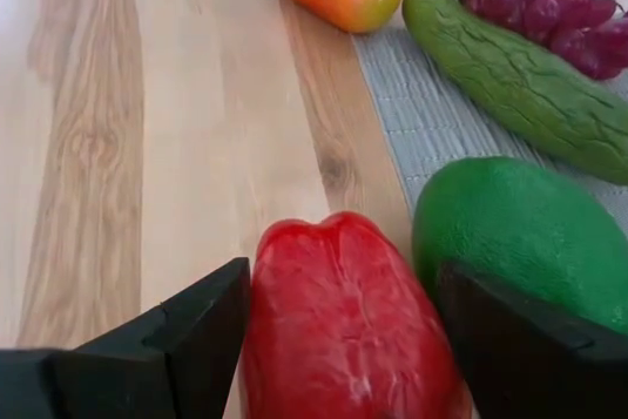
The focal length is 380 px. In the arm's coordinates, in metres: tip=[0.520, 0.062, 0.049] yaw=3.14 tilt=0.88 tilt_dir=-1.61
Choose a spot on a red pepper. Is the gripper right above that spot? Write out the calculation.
Red pepper: at (346, 319)
Going straight down, the gripper lands at: (343, 273)
Error right in the picture ≈ -0.001 m
Error up in the picture ≈ -0.014 m
Picture right, in the arm's axes = (cos(yaw), sin(yaw)) = (cos(3.14), sin(3.14)) = (-1.000, 0.002)
Picture up, in the arm's axes = (-sin(yaw), cos(yaw)) = (-0.002, -1.000)
Move = error right × picture right + error up × picture up = -0.001 × (-1.000, 0.002) + (-0.014) × (-0.002, -1.000) = (0.001, 0.014) m
Goal = tip + move = (0.520, 0.062) + (0.001, 0.014) = (0.521, 0.076) m
Distance to move = √(0.001² + 0.014²) = 0.014 m
Lined up (within 0.02 m)? 0.014 < 0.02, so yes
